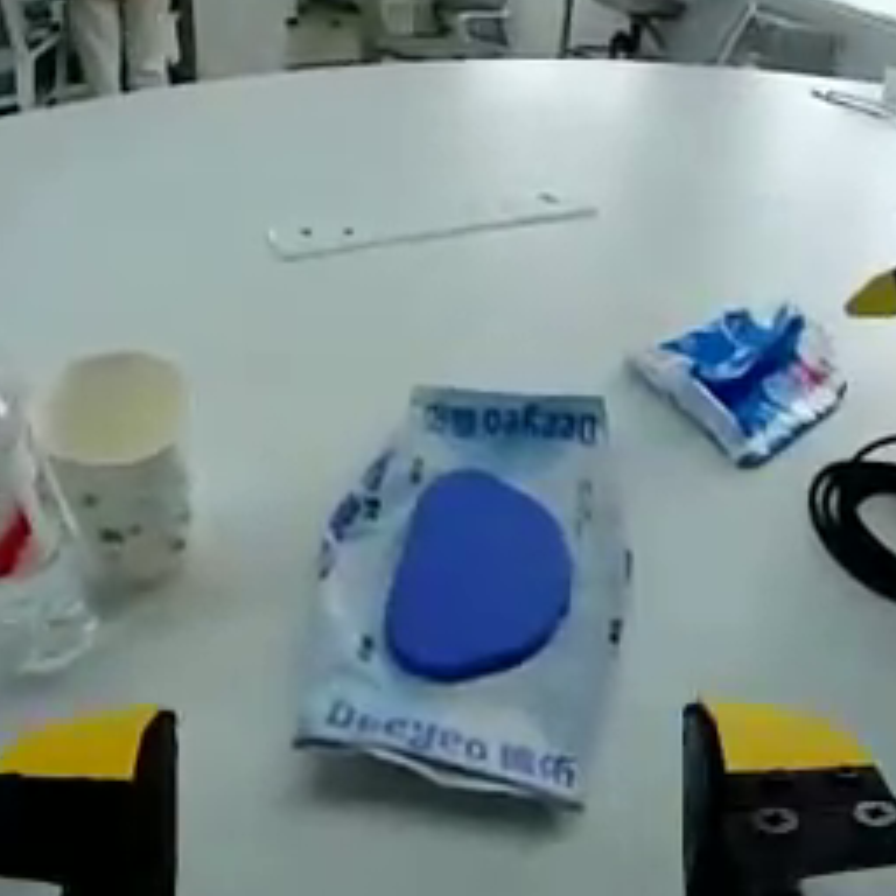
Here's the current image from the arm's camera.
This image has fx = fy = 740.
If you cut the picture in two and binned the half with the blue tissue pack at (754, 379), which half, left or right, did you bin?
Right
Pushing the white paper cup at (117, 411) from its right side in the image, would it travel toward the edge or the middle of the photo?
The edge
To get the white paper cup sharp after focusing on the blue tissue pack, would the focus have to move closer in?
Yes
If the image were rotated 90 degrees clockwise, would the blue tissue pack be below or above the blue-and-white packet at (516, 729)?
Below
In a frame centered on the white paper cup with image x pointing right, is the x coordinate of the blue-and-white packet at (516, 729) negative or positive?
Positive
